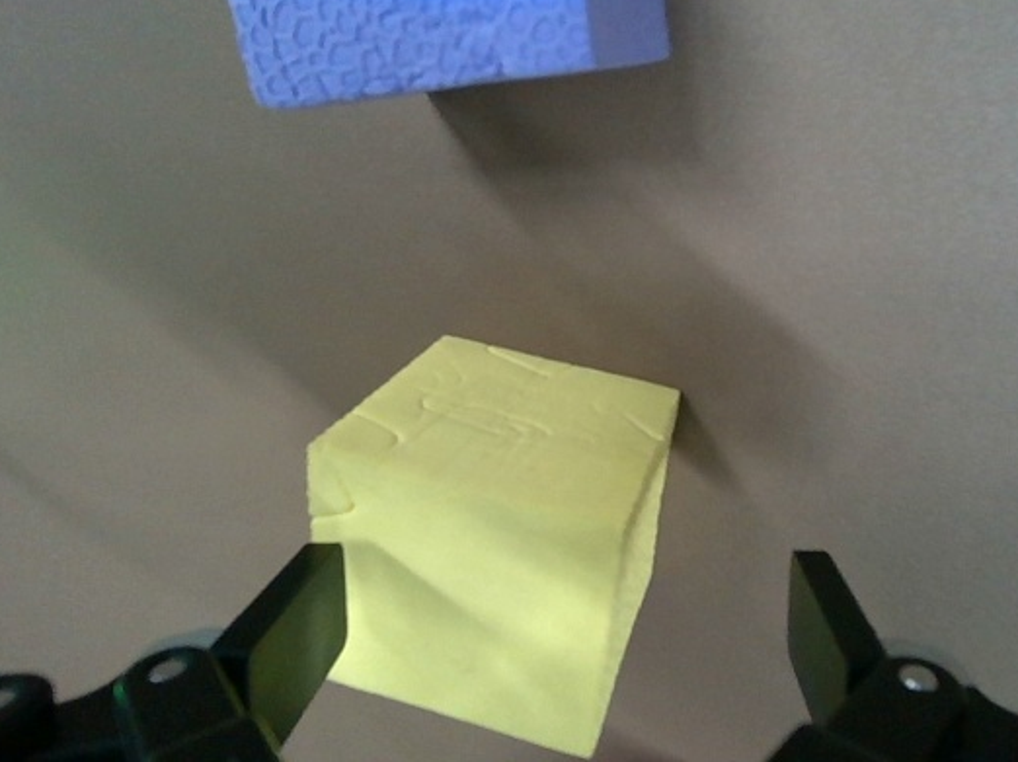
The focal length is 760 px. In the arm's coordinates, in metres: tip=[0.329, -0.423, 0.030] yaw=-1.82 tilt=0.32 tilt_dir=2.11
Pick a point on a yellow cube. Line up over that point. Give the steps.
Yellow cube: pixel (498, 550)
Going straight down, the gripper lands at: (569, 588)
Gap right in the image ≈ -0.006 m
Gap up in the image ≈ 0.023 m
Image right, in the arm's axes = (cos(yaw), sin(yaw)) = (cos(-1.82), sin(-1.82)) = (-0.247, -0.969)
Image up, in the arm's axes = (-sin(yaw), cos(yaw)) = (0.969, -0.247)
Move = gap right × image right + gap up × image up = -0.006 × (-0.247, -0.969) + 0.023 × (0.969, -0.247) = (0.024, 0.000) m
New position = tip + move = (0.329, -0.423) + (0.024, 0.000) = (0.353, -0.423) m
Distance to move = √(0.024² + 0.000²) = 0.024 m
Lined up before moving (within 0.02 m)? 0.024 ≥ 0.02, so no
